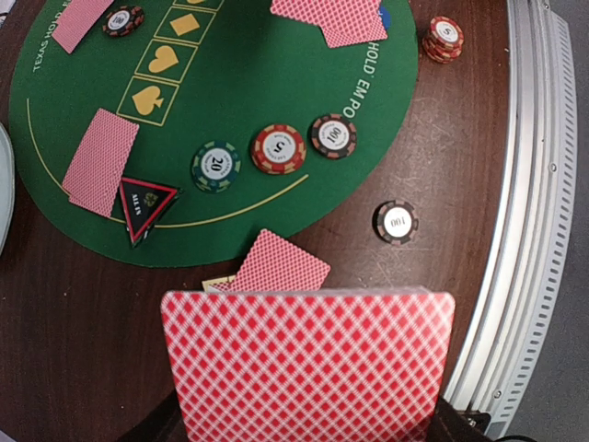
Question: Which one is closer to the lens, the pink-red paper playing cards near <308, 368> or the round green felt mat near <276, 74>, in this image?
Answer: The pink-red paper playing cards

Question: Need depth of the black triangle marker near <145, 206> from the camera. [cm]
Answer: ~24.4 cm

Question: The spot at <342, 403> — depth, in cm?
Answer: ~6.3 cm

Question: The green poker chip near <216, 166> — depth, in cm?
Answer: ~24.8 cm

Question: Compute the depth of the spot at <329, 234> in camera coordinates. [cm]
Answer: ~26.8 cm

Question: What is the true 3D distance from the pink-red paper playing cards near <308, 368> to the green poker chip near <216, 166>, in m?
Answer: ~0.217 m

